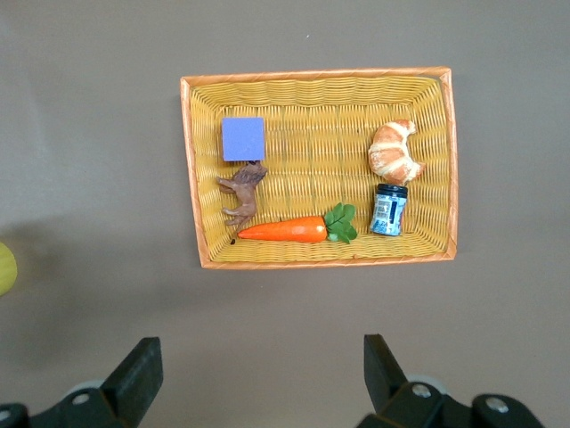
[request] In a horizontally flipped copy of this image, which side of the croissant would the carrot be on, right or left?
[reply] Right.
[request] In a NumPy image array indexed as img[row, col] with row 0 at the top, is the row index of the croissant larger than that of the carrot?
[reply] No.
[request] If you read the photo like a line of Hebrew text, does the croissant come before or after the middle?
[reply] Before.
